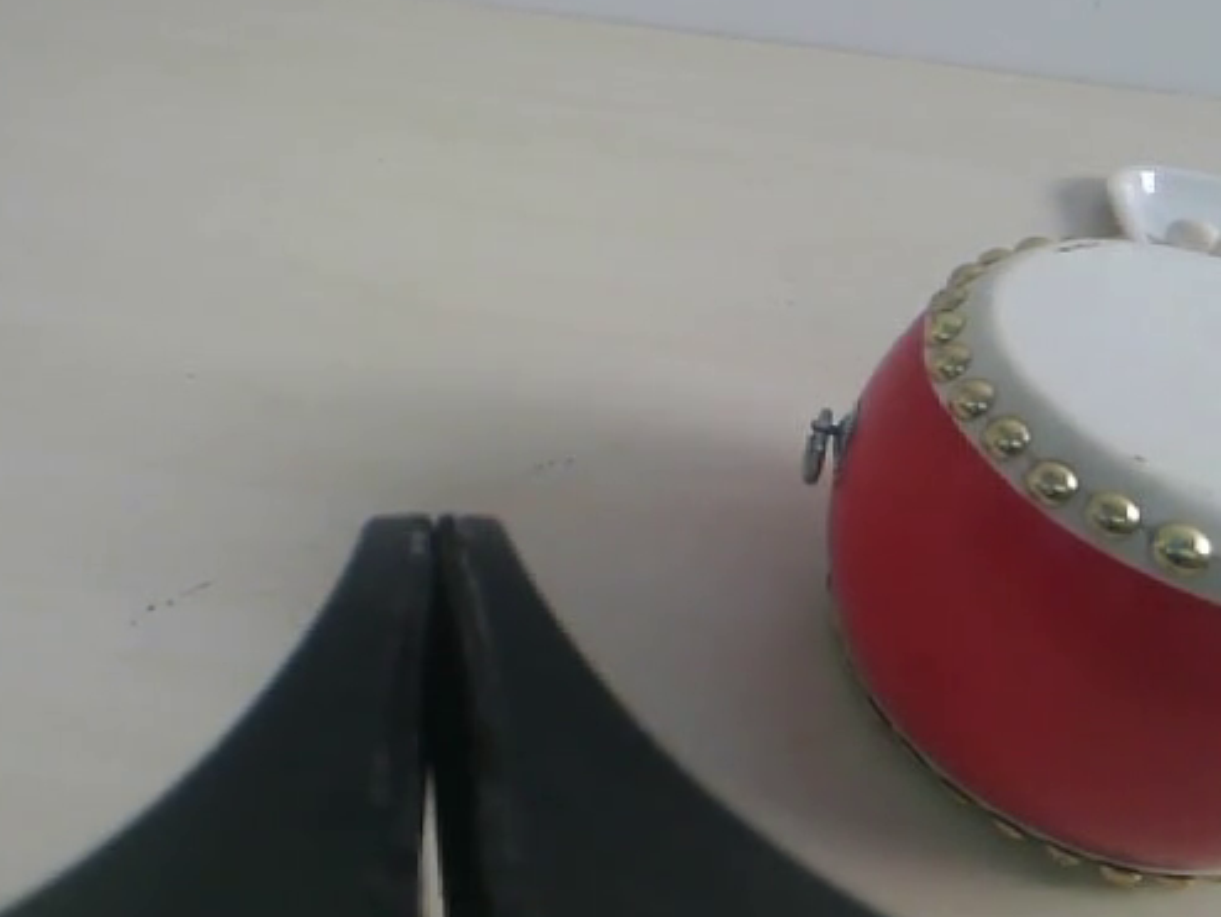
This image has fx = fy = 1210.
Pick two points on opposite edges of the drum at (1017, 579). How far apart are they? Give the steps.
Physical span ≈ 13.3 cm
Edges: (1017, 245), (1017, 829)
Apparent span = 829 - 245 = 584 px
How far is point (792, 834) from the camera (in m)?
0.282
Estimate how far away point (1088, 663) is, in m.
0.245
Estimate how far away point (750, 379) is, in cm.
41.6
